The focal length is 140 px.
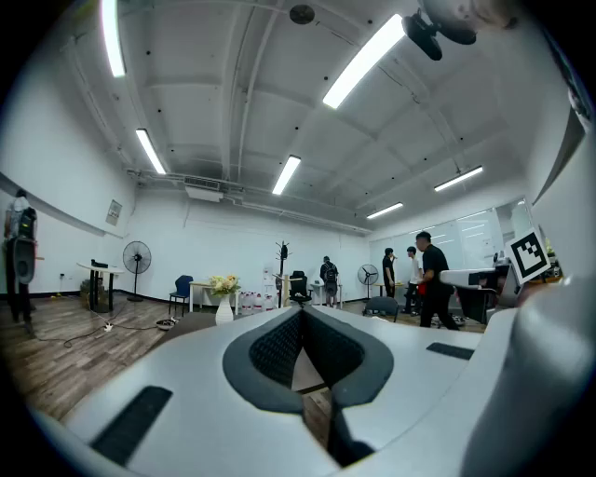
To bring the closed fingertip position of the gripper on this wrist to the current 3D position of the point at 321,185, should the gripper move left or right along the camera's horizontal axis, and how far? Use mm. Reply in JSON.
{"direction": "right", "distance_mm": 686}

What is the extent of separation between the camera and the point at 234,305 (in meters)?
3.119

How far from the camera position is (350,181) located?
3820mm

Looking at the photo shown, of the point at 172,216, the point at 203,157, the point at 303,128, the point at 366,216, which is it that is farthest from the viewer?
the point at 366,216

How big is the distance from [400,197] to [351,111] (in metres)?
3.537

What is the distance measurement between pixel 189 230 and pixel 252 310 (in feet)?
8.389

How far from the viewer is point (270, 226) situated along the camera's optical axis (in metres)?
4.006

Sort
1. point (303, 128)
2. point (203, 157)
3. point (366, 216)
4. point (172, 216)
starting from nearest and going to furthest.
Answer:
point (303, 128), point (203, 157), point (172, 216), point (366, 216)

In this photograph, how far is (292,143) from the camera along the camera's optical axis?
2576 millimetres

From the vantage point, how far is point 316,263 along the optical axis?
4.279 m

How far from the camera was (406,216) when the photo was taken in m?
4.033

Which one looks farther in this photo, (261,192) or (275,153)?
(261,192)

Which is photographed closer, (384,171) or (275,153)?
(275,153)

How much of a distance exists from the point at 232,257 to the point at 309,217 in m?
2.375

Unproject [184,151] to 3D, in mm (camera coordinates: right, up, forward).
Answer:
(-2465, 1847, 2268)

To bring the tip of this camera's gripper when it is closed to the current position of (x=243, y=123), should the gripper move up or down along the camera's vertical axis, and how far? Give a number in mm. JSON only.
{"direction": "up", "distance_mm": 1912}

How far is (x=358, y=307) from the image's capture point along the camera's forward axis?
361.0 centimetres

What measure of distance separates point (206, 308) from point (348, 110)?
5106 millimetres

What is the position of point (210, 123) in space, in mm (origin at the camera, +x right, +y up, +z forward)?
(-1538, 1985, 1824)

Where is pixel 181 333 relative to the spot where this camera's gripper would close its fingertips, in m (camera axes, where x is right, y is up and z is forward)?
(-0.569, -0.408, 0.363)

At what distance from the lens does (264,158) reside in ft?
9.743

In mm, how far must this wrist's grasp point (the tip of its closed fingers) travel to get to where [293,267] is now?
3942

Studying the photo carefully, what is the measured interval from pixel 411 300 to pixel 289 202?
4430 millimetres

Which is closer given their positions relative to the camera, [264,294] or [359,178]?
[264,294]

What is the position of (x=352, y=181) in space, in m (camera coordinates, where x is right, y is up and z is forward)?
(1.569, 1.623, 3.818)

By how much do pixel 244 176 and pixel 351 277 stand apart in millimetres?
4651

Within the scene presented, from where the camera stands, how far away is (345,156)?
295.8cm
